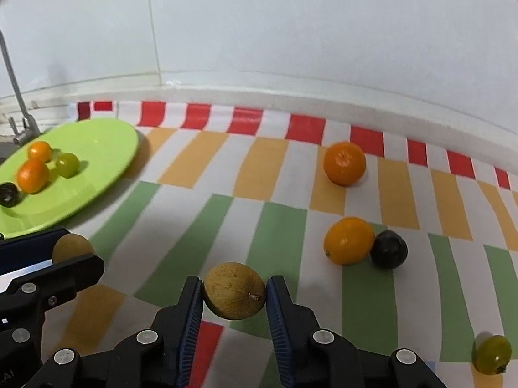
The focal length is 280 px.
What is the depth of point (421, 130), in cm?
28.1
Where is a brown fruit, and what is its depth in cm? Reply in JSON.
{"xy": [234, 287], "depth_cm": 10.8}
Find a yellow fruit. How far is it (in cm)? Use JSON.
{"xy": [350, 237], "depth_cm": 17.4}
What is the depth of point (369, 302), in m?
0.163
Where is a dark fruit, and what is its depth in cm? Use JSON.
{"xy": [388, 252], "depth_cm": 17.1}
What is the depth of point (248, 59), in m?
0.308
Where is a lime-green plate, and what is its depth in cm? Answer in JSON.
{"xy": [105, 145], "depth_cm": 30.9}
